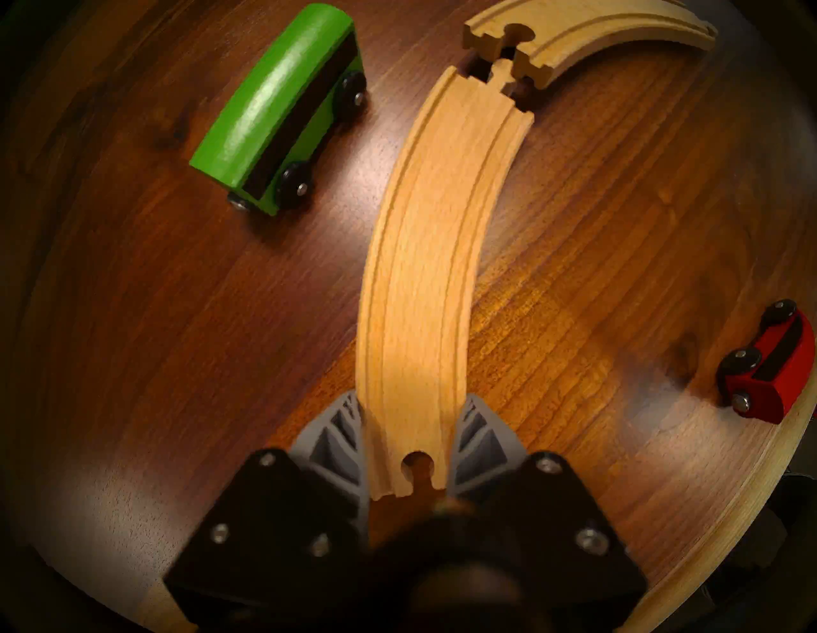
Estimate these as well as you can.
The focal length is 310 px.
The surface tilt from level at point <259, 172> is 89 deg.
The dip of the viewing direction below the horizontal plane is 89 deg.
